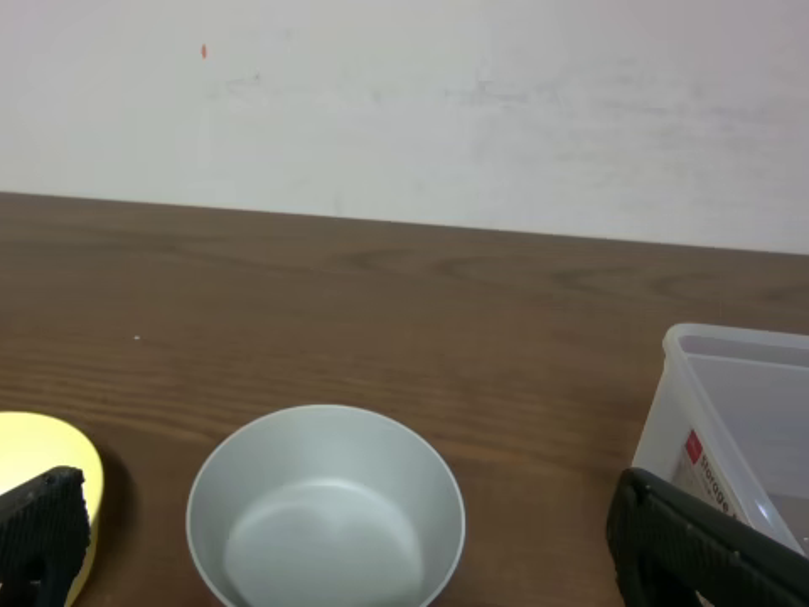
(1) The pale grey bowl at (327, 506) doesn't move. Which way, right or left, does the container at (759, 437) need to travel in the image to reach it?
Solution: Left
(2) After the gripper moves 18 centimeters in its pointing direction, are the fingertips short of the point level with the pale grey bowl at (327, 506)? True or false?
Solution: False
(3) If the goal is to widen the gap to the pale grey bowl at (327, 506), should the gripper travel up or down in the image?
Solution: Up
